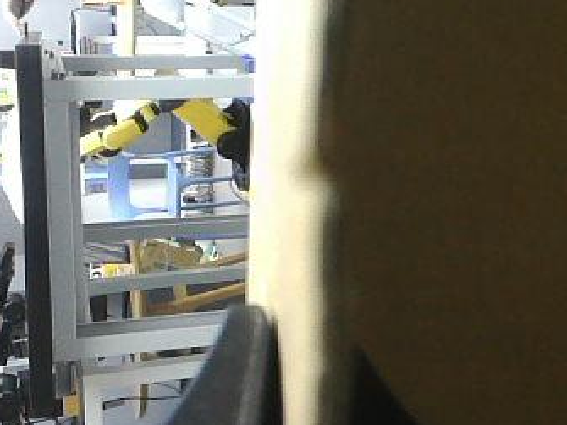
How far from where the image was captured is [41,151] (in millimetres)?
1348

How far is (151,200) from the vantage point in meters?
3.701

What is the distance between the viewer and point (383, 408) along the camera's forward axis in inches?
3.52

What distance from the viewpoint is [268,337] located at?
0.350ft

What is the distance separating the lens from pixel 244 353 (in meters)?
0.102

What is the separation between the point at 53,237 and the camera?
1395mm

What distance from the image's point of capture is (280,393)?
10.5cm

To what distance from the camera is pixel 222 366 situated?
99mm

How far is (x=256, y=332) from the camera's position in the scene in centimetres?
10.8
